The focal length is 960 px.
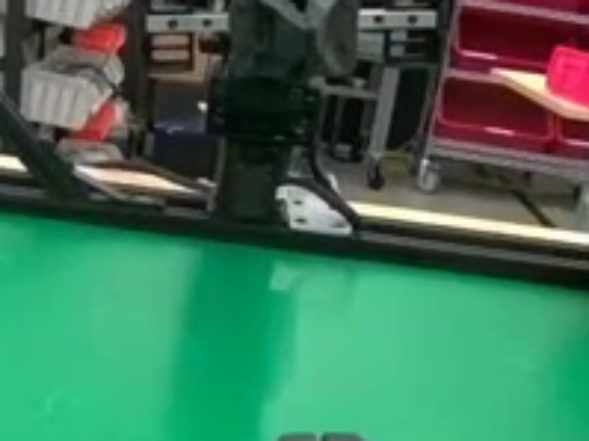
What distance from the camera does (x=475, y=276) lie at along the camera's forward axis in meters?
0.762

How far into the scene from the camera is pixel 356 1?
0.577 meters

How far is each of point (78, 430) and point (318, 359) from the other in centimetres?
17.0

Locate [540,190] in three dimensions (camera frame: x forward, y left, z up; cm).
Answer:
(465.3, -114.3, 12.7)

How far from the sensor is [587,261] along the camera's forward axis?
78.7 centimetres

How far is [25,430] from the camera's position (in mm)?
425

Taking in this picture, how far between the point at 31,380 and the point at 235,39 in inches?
9.05

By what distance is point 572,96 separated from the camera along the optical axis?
8.527ft

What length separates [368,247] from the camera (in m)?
0.757

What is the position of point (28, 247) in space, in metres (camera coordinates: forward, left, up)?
(0.659, 0.186, -0.019)

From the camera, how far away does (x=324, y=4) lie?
0.556 metres

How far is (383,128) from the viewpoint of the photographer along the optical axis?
448.7 cm

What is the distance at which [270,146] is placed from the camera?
740 millimetres

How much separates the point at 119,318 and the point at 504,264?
33.3cm

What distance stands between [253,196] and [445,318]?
0.590ft

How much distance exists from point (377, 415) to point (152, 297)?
182mm

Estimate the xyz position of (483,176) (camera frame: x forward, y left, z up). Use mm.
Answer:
(4698, -890, 199)

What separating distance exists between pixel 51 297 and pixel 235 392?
0.496 feet
